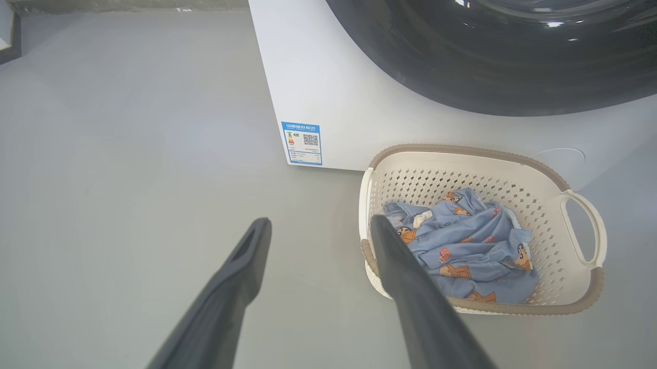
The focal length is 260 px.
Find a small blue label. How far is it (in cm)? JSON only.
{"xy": [302, 134], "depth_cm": 45.0}
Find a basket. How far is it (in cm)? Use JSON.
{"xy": [416, 172], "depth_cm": 42.8}
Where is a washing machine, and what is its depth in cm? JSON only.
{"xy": [511, 76], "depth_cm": 27.2}
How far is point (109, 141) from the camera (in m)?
0.60
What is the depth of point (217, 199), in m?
0.51
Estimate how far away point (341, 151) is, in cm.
47.4
